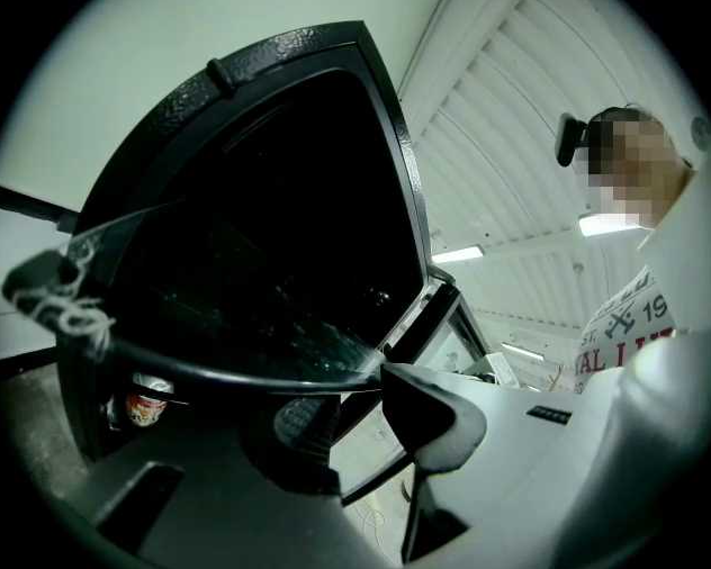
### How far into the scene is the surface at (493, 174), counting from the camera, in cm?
Somewhere near 134.0 cm.

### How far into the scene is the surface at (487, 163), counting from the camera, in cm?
Somewhere near 128.9 cm.

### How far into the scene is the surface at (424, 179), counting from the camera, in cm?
Somewhere near 214.0 cm.

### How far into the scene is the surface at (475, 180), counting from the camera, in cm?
Somewhere near 157.2 cm.

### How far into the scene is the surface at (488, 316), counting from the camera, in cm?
Somewhere near 333.3 cm.

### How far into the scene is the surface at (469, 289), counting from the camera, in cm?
Somewhere near 331.8 cm.

